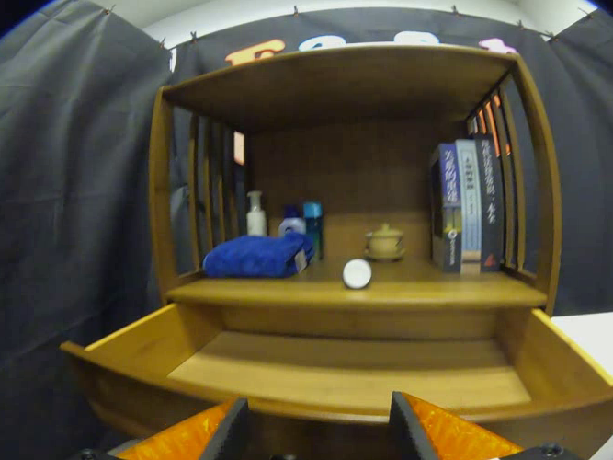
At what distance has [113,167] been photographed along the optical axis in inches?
29.82

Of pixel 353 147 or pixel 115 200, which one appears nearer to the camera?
pixel 353 147

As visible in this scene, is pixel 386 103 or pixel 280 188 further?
pixel 280 188

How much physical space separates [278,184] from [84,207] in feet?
1.856

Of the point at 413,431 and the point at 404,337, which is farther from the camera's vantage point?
the point at 404,337

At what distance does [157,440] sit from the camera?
79 mm

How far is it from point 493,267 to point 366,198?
0.906 ft

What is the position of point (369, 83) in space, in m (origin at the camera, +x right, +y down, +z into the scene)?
(0.087, -0.254, 0.390)

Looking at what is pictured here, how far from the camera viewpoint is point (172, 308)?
1.238ft

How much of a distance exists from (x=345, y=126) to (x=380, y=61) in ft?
0.798

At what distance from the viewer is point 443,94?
39.6 cm

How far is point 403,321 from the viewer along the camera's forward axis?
404mm

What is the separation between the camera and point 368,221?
1.860ft

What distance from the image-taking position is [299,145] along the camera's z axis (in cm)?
59.1

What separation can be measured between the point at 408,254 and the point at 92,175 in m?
0.858

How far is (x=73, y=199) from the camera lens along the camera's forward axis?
0.640m

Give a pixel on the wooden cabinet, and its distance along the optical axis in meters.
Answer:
(350,87), 0.409 meters

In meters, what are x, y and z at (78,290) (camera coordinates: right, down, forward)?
(-0.625, 0.148, 0.633)
